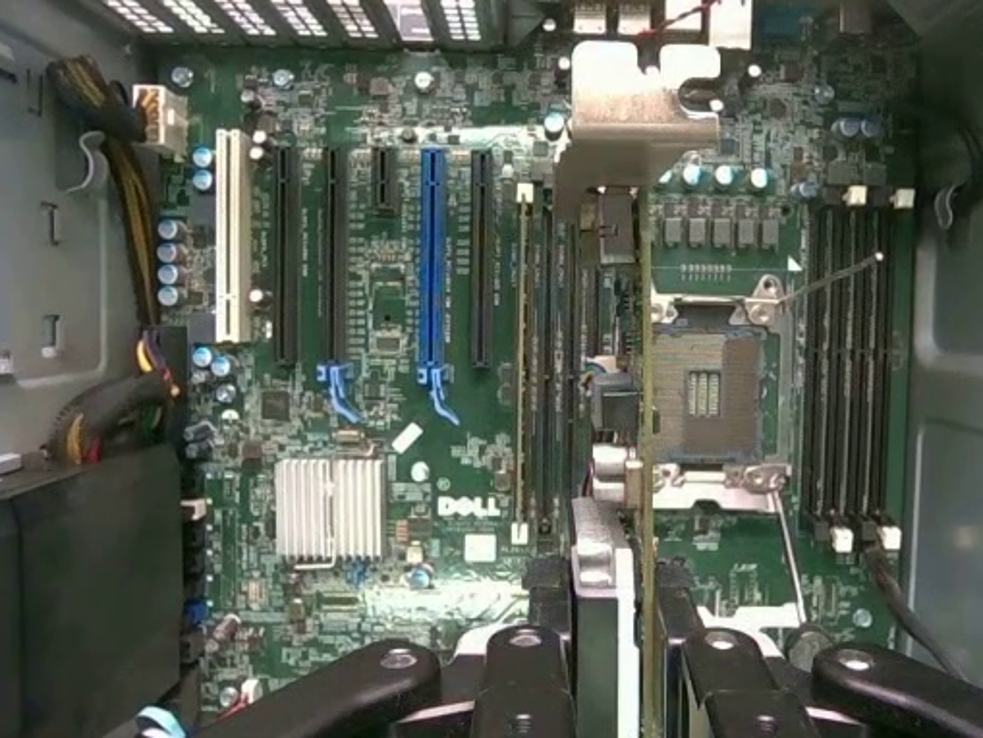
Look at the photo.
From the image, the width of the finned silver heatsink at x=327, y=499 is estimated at 44mm.
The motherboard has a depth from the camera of 322mm.
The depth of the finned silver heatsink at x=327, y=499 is 318mm.
